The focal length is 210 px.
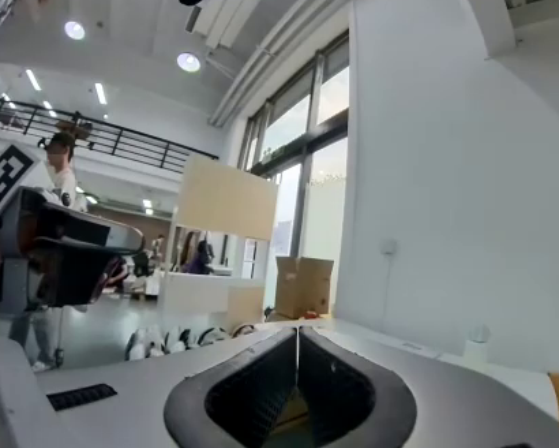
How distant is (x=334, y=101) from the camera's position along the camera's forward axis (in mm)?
2378

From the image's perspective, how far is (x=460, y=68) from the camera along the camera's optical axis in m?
0.822

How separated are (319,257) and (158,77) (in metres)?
6.185

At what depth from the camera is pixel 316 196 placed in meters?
2.319

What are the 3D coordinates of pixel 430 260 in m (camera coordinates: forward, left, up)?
(0.906, -0.782, -0.188)

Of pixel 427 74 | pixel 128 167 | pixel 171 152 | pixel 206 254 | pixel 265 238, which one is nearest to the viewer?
pixel 427 74

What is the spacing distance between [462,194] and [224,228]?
1.821 m

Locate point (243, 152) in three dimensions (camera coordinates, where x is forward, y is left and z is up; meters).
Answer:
(4.878, 0.894, 1.749)

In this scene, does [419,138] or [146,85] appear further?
[146,85]

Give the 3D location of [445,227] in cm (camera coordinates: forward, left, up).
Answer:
(86.7, -84.4, -1.5)

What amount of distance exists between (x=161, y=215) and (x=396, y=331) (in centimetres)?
711.8

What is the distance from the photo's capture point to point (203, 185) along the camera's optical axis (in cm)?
178.9

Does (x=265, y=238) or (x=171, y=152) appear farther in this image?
(x=171, y=152)

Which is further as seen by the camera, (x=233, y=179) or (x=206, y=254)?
(x=206, y=254)

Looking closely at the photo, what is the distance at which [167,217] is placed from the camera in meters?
6.529

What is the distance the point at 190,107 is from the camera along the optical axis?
504.6 cm

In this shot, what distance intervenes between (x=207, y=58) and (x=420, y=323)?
18.937 ft

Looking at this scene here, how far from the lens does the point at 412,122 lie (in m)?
1.107

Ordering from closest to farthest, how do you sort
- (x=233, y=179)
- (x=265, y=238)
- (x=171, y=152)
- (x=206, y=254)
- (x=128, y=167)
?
(x=233, y=179), (x=265, y=238), (x=206, y=254), (x=128, y=167), (x=171, y=152)

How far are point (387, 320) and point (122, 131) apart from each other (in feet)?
20.529

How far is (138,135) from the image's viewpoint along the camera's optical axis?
14.606 ft

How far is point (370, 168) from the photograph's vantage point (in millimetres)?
1348

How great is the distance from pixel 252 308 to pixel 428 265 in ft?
5.466
